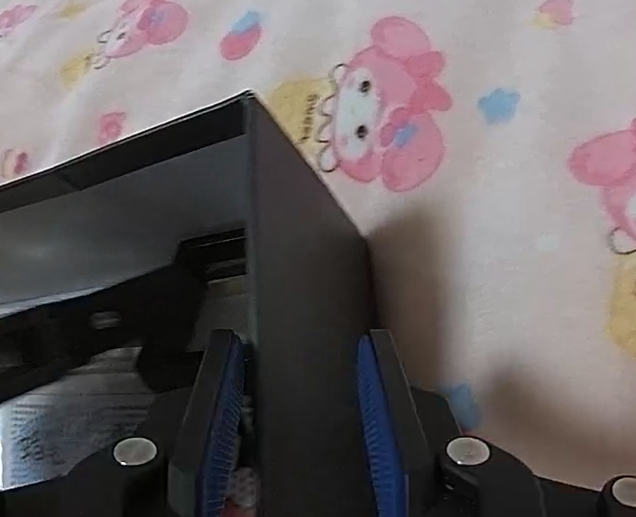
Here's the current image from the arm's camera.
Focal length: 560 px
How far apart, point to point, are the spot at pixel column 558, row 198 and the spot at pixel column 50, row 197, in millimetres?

185 mm

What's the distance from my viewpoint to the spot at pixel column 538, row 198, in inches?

7.7 in

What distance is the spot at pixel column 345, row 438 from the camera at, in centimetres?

15.3 cm

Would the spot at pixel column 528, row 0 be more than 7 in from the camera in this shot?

Yes

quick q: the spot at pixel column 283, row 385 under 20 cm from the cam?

Yes

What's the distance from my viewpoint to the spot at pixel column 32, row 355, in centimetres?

11.2 cm

